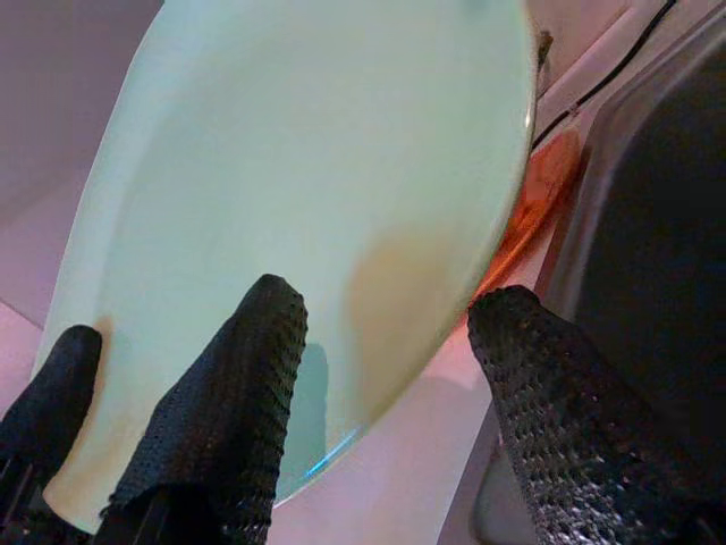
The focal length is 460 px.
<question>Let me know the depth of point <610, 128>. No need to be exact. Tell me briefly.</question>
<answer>Its depth is about 357 mm.</answer>
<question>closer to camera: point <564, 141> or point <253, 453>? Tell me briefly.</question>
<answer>That's point <253, 453>.</answer>
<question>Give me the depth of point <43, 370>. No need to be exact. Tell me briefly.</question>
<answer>Maybe 190 mm.</answer>
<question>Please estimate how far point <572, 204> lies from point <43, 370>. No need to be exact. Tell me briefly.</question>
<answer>338 mm</answer>
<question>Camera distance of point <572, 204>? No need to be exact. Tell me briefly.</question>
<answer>It's 336 mm away.</answer>
